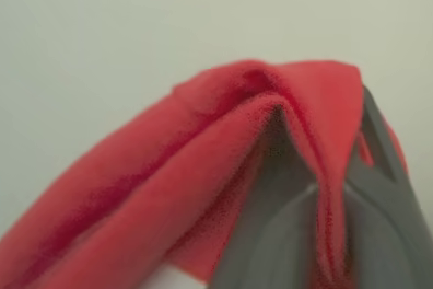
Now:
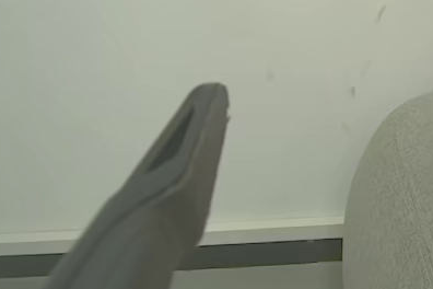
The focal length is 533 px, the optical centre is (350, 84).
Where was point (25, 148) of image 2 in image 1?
out of view
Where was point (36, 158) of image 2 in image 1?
out of view
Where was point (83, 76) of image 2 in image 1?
out of view
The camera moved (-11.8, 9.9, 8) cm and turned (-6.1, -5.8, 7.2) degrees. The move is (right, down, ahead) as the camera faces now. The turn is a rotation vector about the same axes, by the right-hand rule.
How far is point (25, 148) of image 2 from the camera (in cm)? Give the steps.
Same point in image 1: out of view, so can't triangulate
Depth ≈ 60.2 cm
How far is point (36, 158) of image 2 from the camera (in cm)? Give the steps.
Same point in image 1: out of view, so can't triangulate
Depth ≈ 60.8 cm
